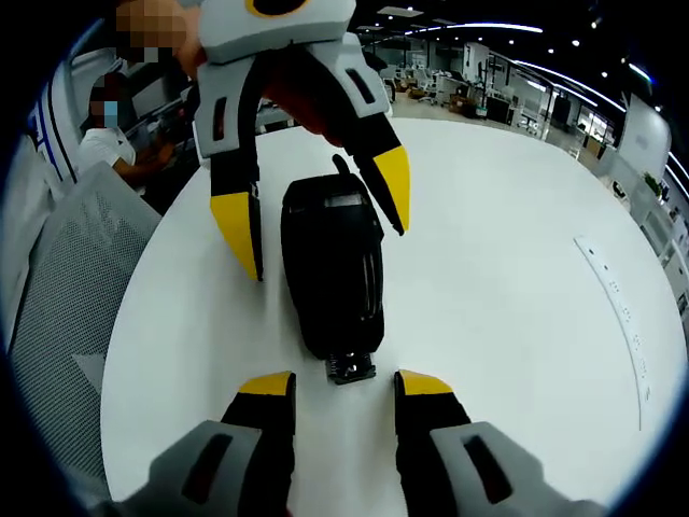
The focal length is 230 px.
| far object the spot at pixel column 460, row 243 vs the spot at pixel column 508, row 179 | The spot at pixel column 508, row 179 |
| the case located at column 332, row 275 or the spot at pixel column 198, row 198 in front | The case located at column 332, row 275 |
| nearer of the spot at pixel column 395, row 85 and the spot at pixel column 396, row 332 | The spot at pixel column 396, row 332 |
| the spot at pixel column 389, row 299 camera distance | 16.0 cm |
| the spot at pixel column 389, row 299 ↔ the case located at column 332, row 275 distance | 7.7 cm |
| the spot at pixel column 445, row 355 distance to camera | 13.0 cm |
